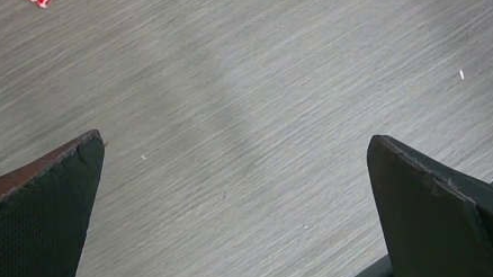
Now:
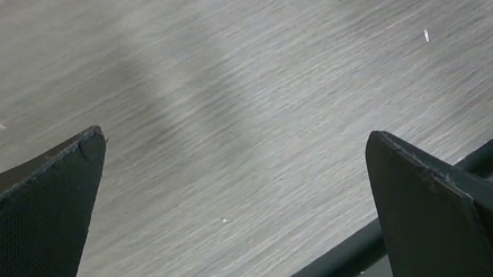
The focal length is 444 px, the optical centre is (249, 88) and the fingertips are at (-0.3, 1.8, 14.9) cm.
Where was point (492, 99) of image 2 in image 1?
out of view
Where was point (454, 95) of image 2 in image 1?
[489, 122]
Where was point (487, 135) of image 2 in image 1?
out of view
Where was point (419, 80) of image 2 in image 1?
[457, 111]
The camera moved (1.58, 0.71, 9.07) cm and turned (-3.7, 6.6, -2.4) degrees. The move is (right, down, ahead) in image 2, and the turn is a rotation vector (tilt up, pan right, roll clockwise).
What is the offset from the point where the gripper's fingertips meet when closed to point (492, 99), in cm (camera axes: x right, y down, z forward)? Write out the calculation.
Same point in image 1: out of view, so can't triangulate
Depth ≈ 33.5 cm
Right of the camera ≈ 18.5 cm
Down from the camera ≈ 0.9 cm
From the fingertips = (right, down, depth) - fingertips = (18.5, 0.9, 33.5) - (-0.3, 1.8, 14.9) = (18.8, -0.9, 18.6) cm
Would the fingertips close on that exact spot? no
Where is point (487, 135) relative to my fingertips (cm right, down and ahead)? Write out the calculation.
Same point in image 1: out of view, so can't triangulate
Depth ≈ 33.4 cm
Right of the camera ≈ 18.1 cm
Down from the camera ≈ 3.6 cm
From the fingertips = (right, down, depth) - fingertips = (18.1, 3.6, 33.4) - (-0.3, 1.8, 14.9) = (18.4, 1.8, 18.5) cm
Would the fingertips close on that exact spot? no
